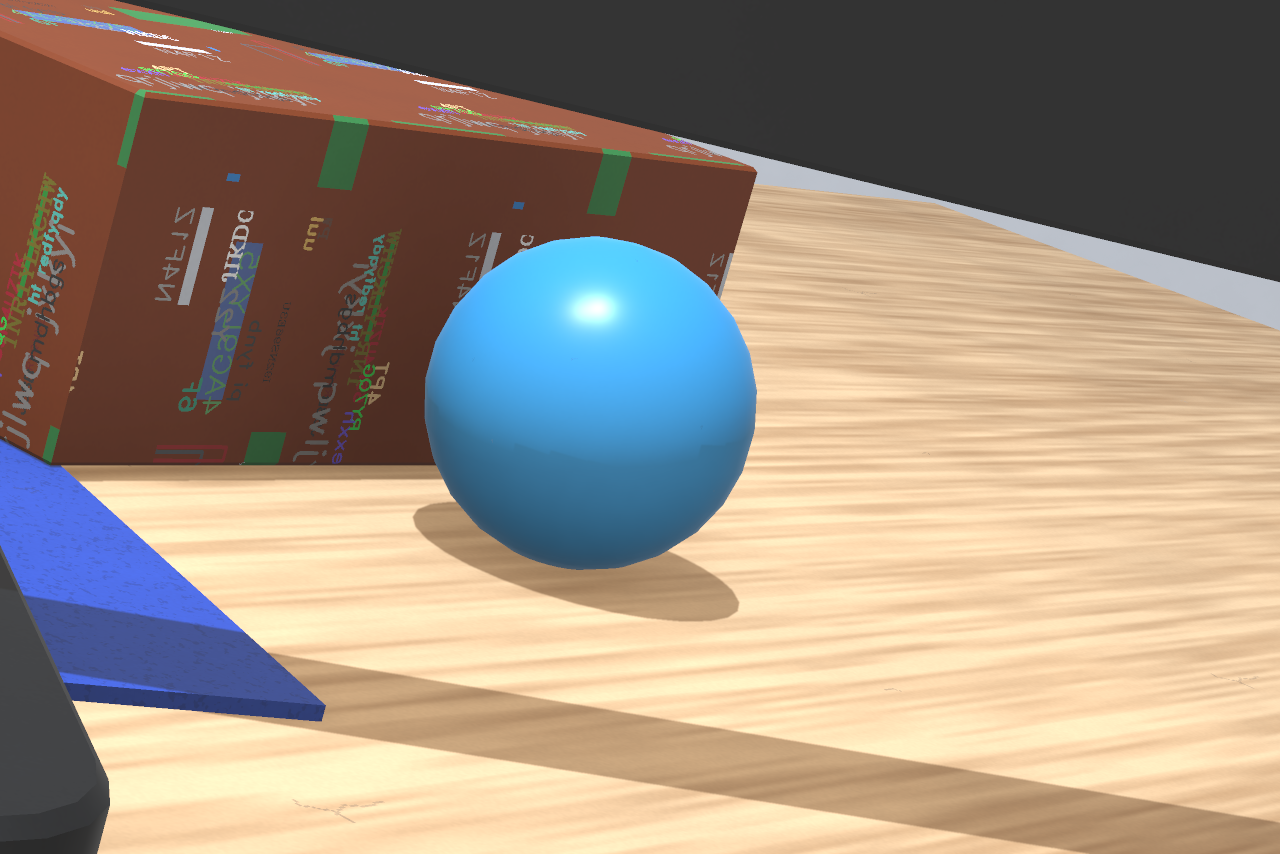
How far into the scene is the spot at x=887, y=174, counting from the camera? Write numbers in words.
forty-five centimetres

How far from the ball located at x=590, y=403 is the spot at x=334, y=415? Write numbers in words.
six centimetres

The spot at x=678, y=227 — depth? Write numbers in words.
sixty-four centimetres

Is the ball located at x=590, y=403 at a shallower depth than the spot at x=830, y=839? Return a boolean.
false

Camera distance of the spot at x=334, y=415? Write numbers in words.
fifty-eight centimetres

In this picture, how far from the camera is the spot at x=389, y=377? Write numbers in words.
fifty-nine centimetres

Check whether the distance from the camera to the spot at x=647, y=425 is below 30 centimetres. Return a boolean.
false

